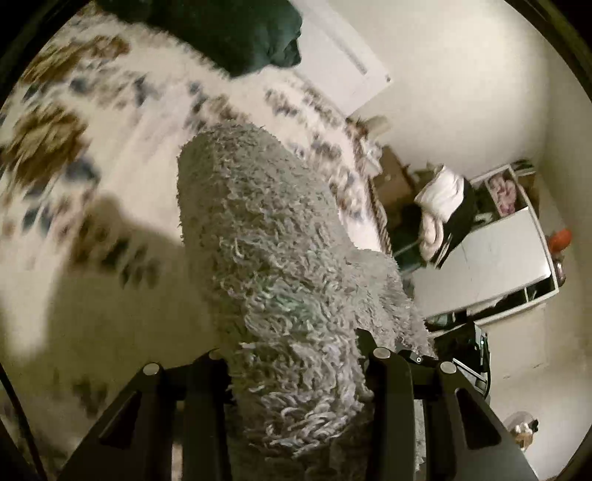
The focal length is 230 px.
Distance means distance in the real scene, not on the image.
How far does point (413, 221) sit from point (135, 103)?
2.130m

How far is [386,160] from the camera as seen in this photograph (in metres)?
1.798

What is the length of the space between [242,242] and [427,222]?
6.413ft

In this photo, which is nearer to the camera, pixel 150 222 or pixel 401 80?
pixel 150 222

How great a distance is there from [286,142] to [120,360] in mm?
631

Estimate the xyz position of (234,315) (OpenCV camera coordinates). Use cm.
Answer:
(-2.0, 2.1, 7.0)

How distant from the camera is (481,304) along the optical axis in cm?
192.4

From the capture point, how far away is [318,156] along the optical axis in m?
0.727

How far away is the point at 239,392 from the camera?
61 mm

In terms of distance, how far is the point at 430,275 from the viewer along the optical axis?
246.1 centimetres

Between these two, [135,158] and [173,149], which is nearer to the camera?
[135,158]

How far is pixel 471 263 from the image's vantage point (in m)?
2.134

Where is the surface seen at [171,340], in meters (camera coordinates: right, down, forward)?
(-0.153, 0.111, 0.233)

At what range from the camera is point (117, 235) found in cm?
21.9

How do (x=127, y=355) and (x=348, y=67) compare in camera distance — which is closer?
(x=127, y=355)

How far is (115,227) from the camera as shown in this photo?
0.219 m

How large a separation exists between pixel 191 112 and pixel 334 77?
3.930ft

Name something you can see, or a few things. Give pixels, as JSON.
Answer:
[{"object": "dark green pillow", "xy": [229, 33]}, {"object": "shaggy grey pants", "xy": [266, 236]}, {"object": "bed", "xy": [92, 315]}]
